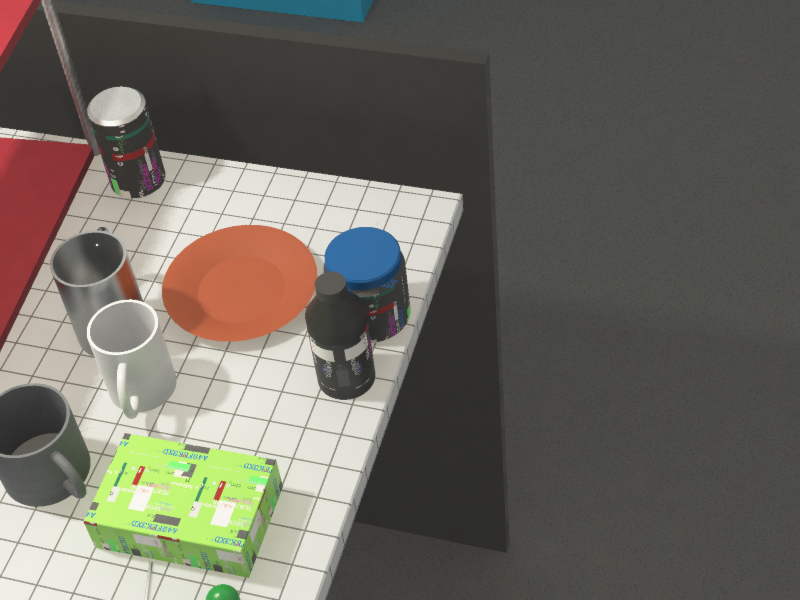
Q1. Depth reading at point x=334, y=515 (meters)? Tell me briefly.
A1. I'd say 1.38 m.

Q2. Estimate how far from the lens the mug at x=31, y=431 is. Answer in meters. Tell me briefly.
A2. Somewhere near 1.46 m.

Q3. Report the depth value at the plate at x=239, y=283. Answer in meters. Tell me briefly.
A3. Depth: 1.58 m.

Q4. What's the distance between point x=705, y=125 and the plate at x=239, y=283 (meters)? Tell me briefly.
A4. Just about 1.71 m.

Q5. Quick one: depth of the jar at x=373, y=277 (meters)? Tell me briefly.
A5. The jar at x=373, y=277 sits about 1.44 m away.

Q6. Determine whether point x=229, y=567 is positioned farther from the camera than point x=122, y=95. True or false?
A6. false

